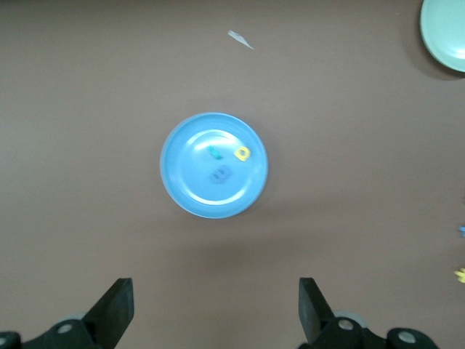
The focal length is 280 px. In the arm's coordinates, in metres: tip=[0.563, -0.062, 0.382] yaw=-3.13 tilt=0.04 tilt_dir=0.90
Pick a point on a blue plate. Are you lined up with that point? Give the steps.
Blue plate: pixel (213, 161)
Going straight down, the gripper lands at: (234, 186)
Error right in the picture ≈ -0.038 m
Error up in the picture ≈ 0.049 m
Picture right, in the arm's axes = (cos(yaw), sin(yaw)) = (cos(-3.13), sin(-3.13)) = (-1.000, -0.012)
Picture up, in the arm's axes = (-sin(yaw), cos(yaw)) = (0.012, -1.000)
Move = error right × picture right + error up × picture up = -0.038 × (-1.000, -0.012) + 0.049 × (0.012, -1.000) = (0.039, -0.049) m
Target = tip + move = (0.563, -0.062) + (0.039, -0.049) = (0.602, -0.111) m
Length of the move = √(0.039² + (-0.049)²) = 0.063 m
Lined up (within 0.02 m)? 0.063 ≥ 0.02, so no
